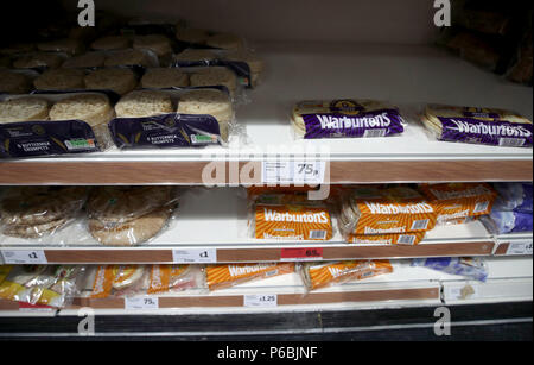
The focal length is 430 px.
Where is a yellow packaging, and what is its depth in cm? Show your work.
Pixel: (387, 212)
Edges: (342, 212), (436, 212)
Size in pixels = 436 - 342 = 94 px
Real size ≈ 17.5 cm
Distance = focal length * real size / size in pixels = 430 * 17.5 / 94 = 80.1 cm
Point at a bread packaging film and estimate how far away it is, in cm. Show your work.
Pixel: (172, 118)
Edges: (109, 124), (233, 113)
Size in pixels = sqrt((233 - 109)^2 + (124 - 113)^2) = 124 px
Real size ≈ 19.1 cm
Distance = focal length * real size / size in pixels = 430 * 19.1 / 124 = 66.2 cm
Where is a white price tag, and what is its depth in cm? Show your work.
Pixel: (293, 172)
Edges: (261, 172), (324, 170)
Size in pixels = sqrt((324 - 261)^2 + (172 - 170)^2) = 63 px
Real size ≈ 9.9 cm
Distance = focal length * real size / size in pixels = 430 * 9.9 / 63 = 67.6 cm
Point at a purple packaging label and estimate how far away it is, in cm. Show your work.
Pixel: (165, 131)
Edges: (110, 132), (218, 130)
Size in pixels = sqrt((218 - 110)^2 + (132 - 130)^2) = 108 px
Real size ≈ 16.4 cm
Distance = focal length * real size / size in pixels = 430 * 16.4 / 108 = 65.3 cm
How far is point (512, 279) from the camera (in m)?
0.953
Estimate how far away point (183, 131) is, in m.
0.652
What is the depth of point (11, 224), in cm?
80.2
